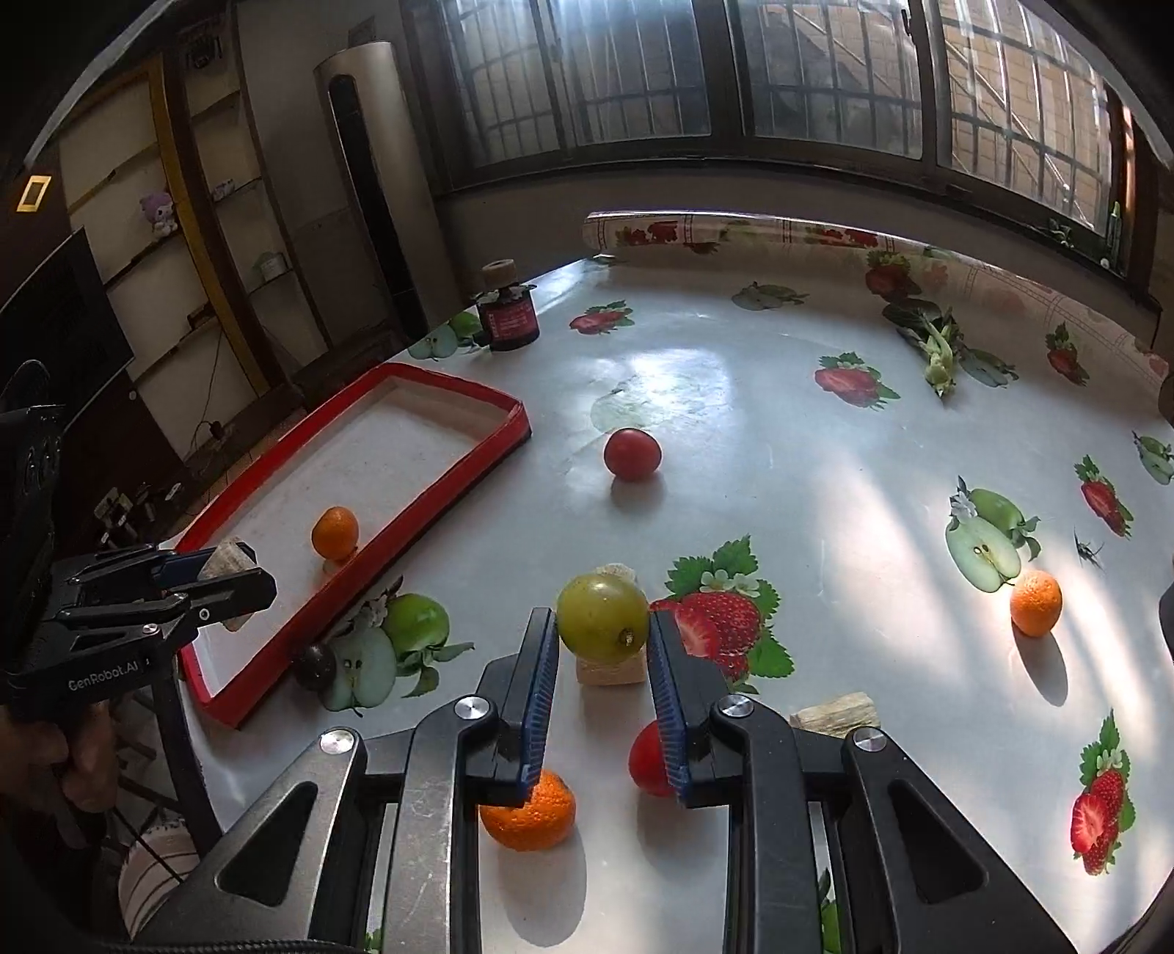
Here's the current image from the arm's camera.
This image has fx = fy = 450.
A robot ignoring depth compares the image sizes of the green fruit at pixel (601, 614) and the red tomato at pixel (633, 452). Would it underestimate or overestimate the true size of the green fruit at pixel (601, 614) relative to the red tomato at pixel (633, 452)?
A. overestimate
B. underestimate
A.
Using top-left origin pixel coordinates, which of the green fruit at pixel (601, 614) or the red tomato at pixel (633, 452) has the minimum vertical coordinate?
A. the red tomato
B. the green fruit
A.
